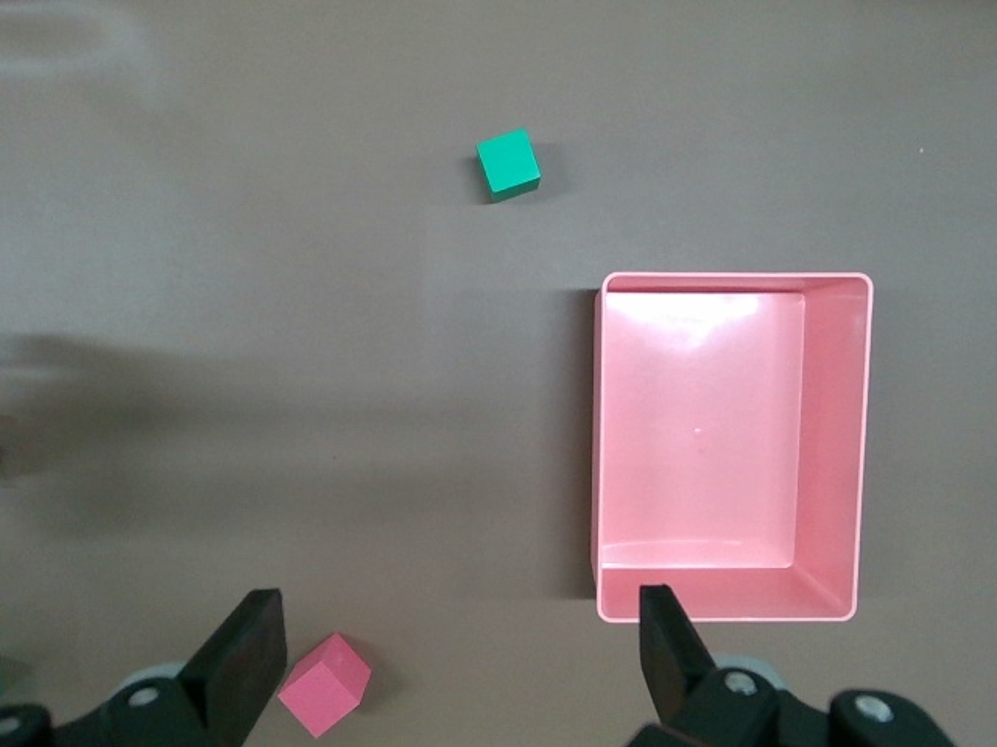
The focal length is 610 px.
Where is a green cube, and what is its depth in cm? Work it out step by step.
Location: (507, 156)
Endpoints: (499, 136), (518, 193)
Span in the image = √((518 - 499)² + (193 - 136)²) = 60 px
Actual span ≈ 5.5 cm
Distance = focal length × actual span / span in the image = 610 × 5.5 / 60 = 55.9 cm
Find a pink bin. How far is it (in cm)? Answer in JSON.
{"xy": [732, 377], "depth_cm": 63.0}
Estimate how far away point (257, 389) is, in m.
0.636
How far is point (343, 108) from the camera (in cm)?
61.1
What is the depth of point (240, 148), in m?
0.615
